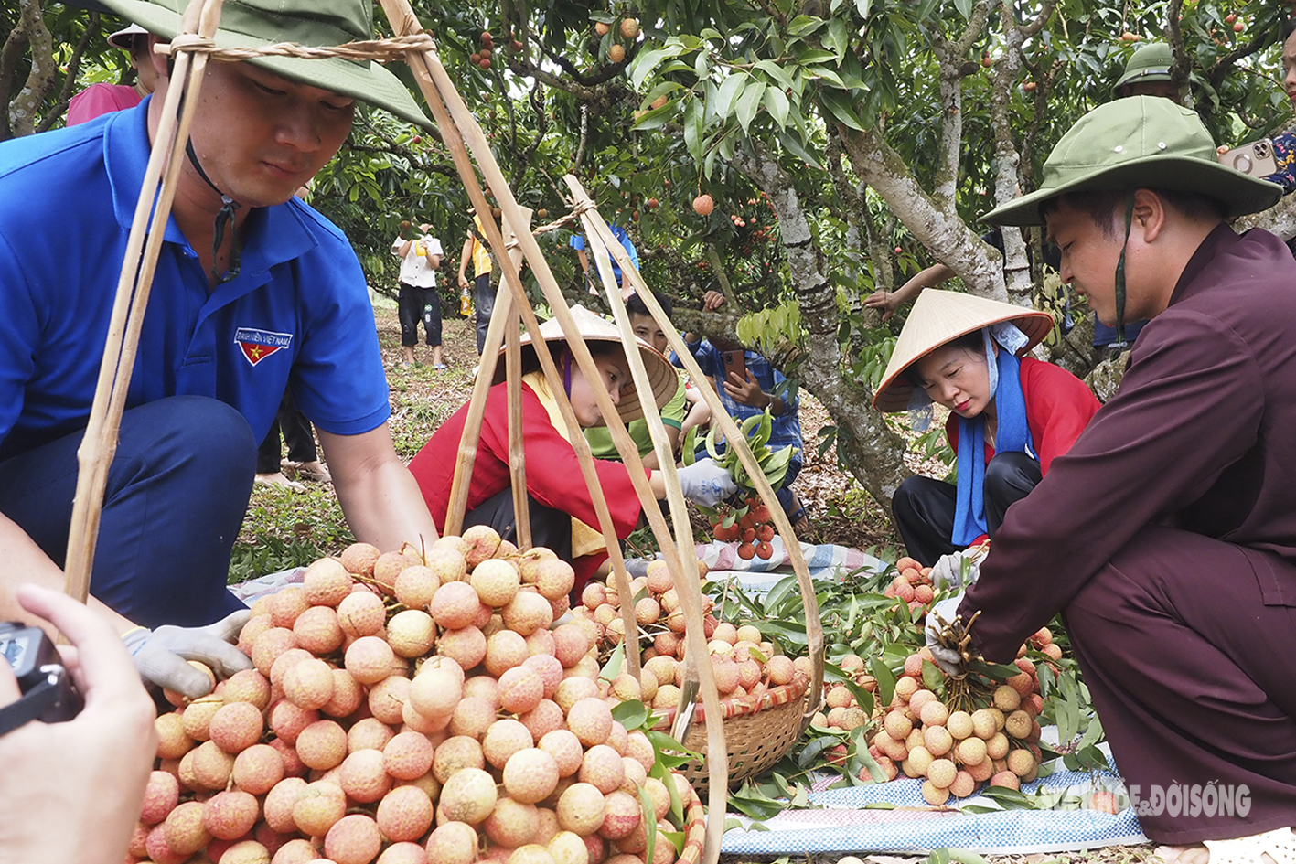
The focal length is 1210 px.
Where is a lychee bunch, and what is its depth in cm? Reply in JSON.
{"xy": [959, 730], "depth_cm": 174.4}
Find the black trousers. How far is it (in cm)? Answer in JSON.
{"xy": [940, 502], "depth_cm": 246.9}
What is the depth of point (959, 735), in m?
1.75
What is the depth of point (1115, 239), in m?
1.76
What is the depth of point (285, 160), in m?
1.43
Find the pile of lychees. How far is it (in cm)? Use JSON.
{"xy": [668, 642], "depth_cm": 175.7}
